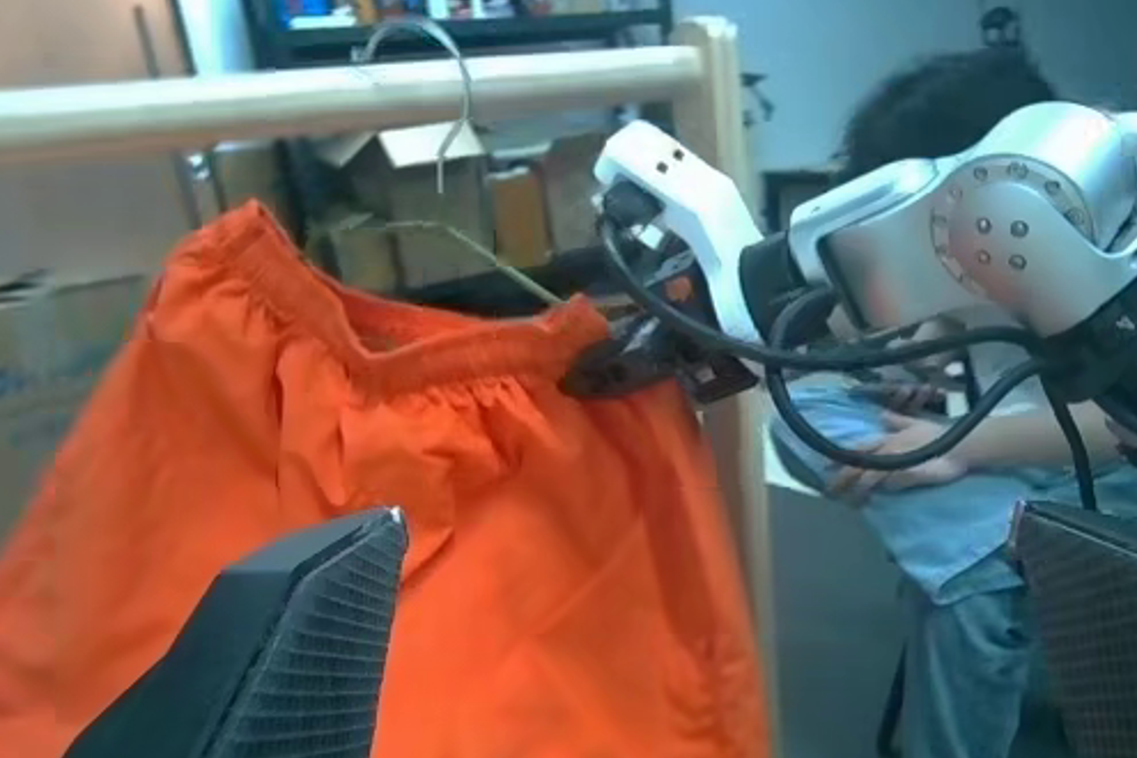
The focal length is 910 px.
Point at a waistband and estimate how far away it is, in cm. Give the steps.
Position in the image: (442, 347)
Endpoints: (215, 265), (565, 369)
Apparent size = sqrt((565 - 215)^2 + (369 - 265)^2) = 365 px
Real size: about 16.6 cm
Depth = focal length * real size / apparent size = 910 * 16.6 / 365 = 41.4 cm
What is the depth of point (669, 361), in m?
0.399
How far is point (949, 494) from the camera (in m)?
0.976
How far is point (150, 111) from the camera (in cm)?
37.1
